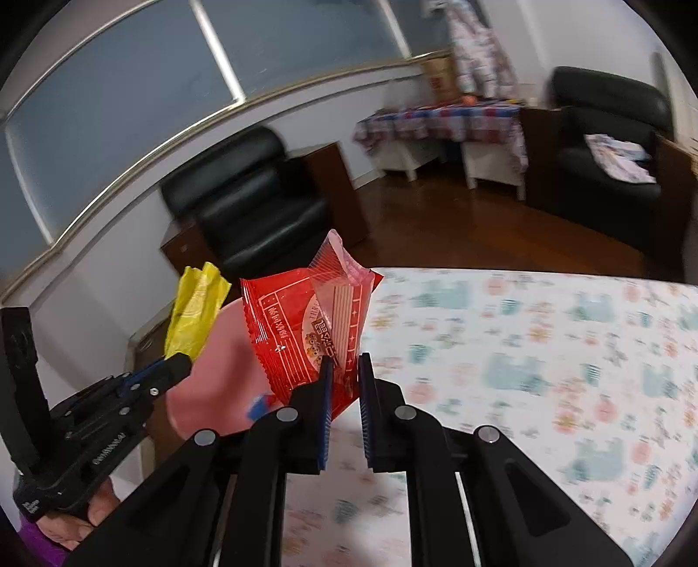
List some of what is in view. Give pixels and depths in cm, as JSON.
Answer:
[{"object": "red wrapper", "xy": [305, 331], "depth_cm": 13.7}]

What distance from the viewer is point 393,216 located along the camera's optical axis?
60.76 inches

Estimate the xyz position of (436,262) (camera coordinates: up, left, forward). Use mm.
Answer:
(145, -391, 1115)

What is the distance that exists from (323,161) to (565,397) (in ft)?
3.886

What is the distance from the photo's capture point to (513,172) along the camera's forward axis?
114.6 centimetres

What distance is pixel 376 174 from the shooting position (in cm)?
210.9

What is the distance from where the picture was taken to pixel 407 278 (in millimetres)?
328

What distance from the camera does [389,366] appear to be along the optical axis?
0.260m

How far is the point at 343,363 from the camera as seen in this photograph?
123 millimetres

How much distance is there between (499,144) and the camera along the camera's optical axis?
42.32 inches

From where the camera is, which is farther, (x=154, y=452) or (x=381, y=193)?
(x=381, y=193)

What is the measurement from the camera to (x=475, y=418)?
0.192m

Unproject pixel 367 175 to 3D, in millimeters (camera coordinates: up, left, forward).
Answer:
(1000, -171, 2087)

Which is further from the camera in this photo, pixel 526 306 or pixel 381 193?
pixel 381 193

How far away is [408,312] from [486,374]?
114mm

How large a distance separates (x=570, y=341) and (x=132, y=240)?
2.015 m

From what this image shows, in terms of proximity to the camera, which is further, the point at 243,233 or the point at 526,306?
the point at 243,233

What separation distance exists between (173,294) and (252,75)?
1623 millimetres
